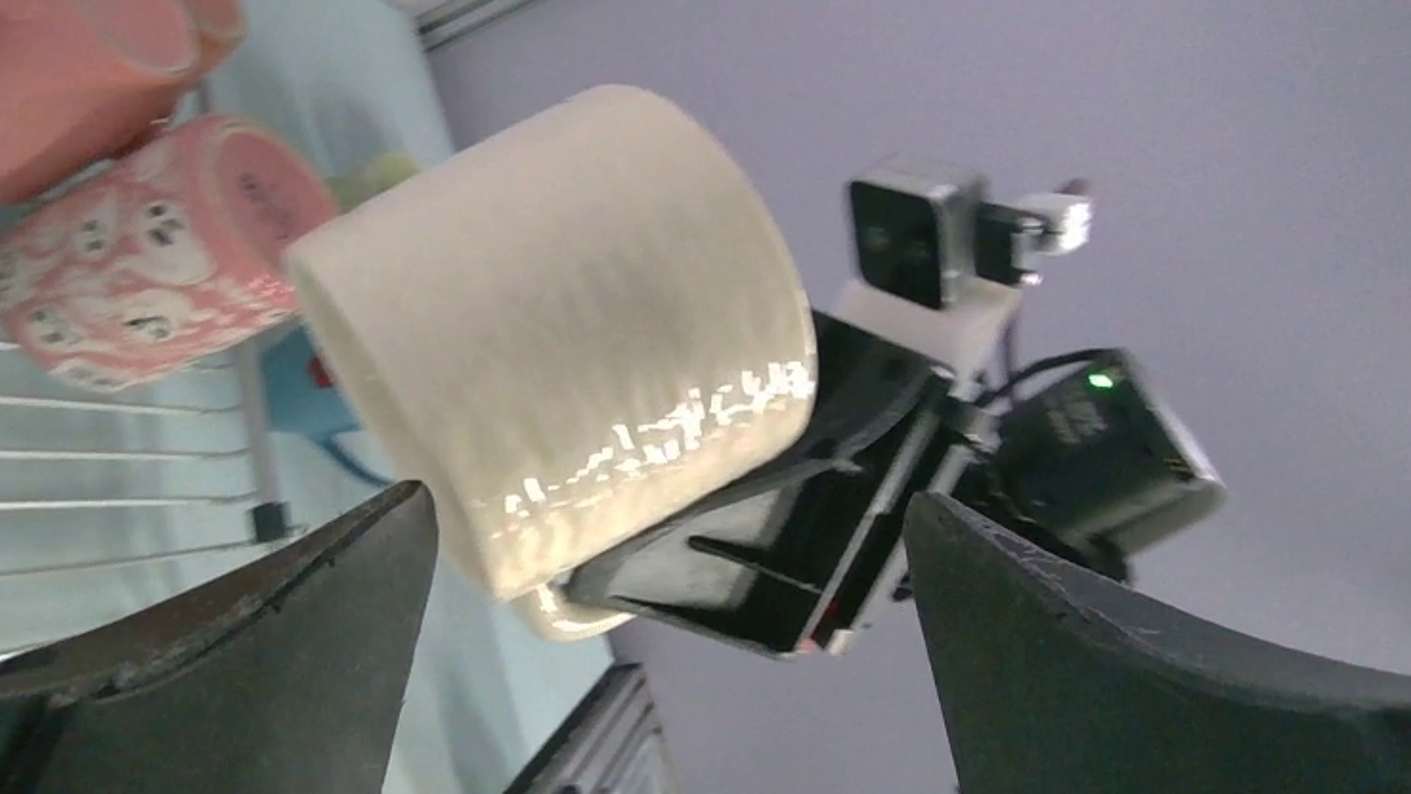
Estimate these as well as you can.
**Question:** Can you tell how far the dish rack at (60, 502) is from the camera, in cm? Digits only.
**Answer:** 38.1

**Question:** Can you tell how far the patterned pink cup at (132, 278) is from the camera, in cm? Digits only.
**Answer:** 31.9

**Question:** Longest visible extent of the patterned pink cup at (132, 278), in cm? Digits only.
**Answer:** 13.9

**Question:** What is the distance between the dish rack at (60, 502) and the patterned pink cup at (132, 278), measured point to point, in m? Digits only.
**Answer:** 0.136

